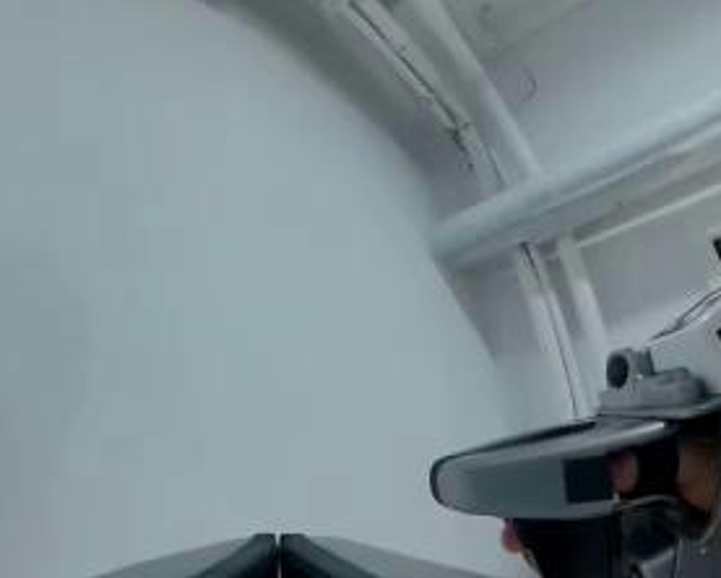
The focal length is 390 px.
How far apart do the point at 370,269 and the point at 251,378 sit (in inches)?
22.70

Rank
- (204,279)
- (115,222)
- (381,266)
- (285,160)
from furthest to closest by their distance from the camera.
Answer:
(381,266)
(285,160)
(204,279)
(115,222)

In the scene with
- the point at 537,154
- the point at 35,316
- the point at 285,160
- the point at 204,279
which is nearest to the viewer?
the point at 35,316

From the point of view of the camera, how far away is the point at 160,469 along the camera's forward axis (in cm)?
44.3

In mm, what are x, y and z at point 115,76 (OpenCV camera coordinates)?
(-467, -450, 658)

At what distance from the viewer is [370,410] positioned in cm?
88.4

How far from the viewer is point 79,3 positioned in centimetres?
65.2

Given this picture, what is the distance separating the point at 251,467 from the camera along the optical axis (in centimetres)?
56.8

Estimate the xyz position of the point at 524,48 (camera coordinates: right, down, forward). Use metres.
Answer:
(0.856, -1.209, 1.866)

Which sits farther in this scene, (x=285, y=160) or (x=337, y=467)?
(x=285, y=160)

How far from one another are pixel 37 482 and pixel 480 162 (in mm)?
1909

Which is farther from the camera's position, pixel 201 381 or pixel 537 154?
pixel 537 154

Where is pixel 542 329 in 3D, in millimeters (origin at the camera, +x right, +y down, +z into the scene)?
(737, 148, 1571)

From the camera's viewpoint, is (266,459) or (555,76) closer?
(266,459)

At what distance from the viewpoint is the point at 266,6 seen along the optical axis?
4.596 feet

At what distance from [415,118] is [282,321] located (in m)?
1.713

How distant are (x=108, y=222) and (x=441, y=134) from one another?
181.5 cm

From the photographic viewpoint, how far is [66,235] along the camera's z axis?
0.465 meters

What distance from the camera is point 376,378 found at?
948 millimetres

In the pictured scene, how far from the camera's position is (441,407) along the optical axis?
1.165m

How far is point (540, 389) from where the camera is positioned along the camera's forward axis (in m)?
1.654

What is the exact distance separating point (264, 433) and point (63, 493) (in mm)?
339

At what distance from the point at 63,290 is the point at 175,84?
591 millimetres
